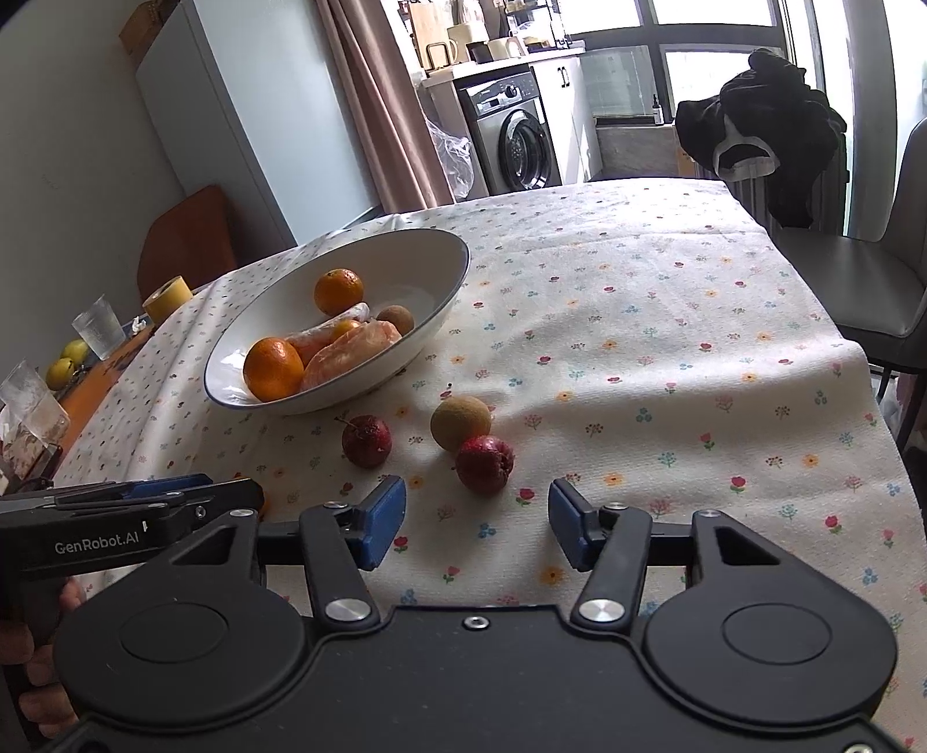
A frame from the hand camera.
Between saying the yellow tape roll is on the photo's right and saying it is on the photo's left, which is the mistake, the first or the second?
the first
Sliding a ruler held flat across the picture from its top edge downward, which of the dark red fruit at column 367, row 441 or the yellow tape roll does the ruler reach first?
the yellow tape roll
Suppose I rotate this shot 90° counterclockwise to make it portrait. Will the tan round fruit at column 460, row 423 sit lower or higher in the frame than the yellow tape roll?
higher
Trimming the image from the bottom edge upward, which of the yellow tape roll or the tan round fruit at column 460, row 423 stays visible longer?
the yellow tape roll
